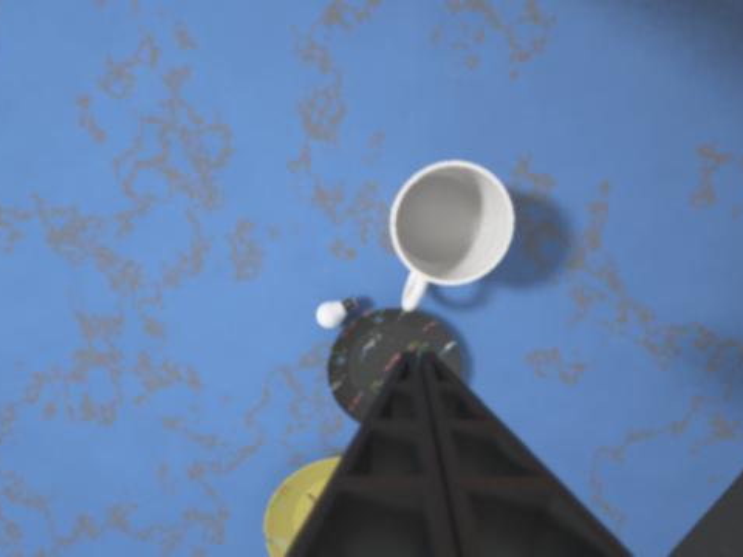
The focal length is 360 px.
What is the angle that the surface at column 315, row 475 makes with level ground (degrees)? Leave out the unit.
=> 20
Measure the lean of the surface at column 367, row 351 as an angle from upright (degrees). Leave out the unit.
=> 90
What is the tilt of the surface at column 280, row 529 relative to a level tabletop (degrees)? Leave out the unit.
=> 21
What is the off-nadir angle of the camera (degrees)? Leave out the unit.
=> 12
